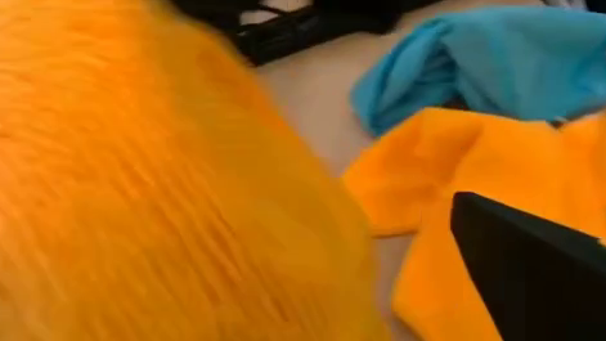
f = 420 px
**Question:** To aim at the blue towel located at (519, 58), where should the TCP go, across and up or down? Measure in millimeters. No need to be exact.
**Answer:** 188 mm to the right and 6 mm up to line up with the blue towel.

**Question:** Operator check: the orange cloth located at (568, 173) left or right of TCP?
**Answer:** Pretty sure it's right.

**Question:** In gripper-forward terms, how far away is the orange cloth located at (568, 173) from the tips? Measure in millimeters. No need to be exact.
**Answer:** The orange cloth located at (568, 173) is 157 mm ahead.

**Question:** In gripper-forward terms, how far away is the blue towel from the tips? Measure in millimeters. No need to be exact.
**Answer:** Roughly 255 mm ahead of the tips.

